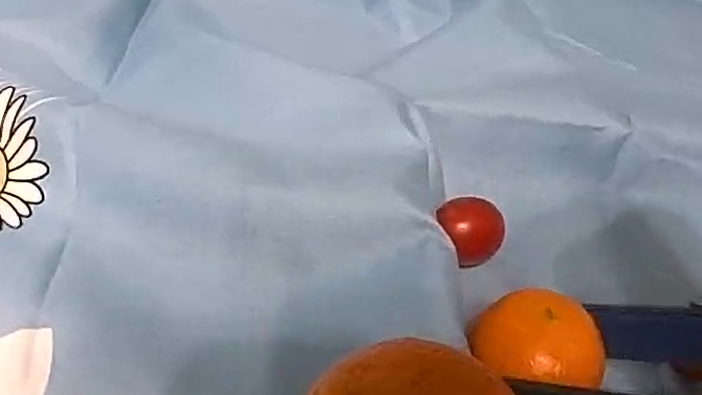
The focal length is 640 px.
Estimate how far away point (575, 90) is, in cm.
29.4
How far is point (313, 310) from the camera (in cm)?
20.0
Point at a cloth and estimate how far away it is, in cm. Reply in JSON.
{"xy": [273, 0], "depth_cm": 32.6}
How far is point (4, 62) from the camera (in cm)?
21.9
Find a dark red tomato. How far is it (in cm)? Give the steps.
Position in the image: (472, 222)
Opposite edges: (458, 197), (489, 258)
Apparent span = sqrt((489 - 458)^2 + (258 - 197)^2) = 68 px
True span: about 2.5 cm
Depth = focal length * true span / apparent span = 640 * 2.5 / 68 = 23.5 cm
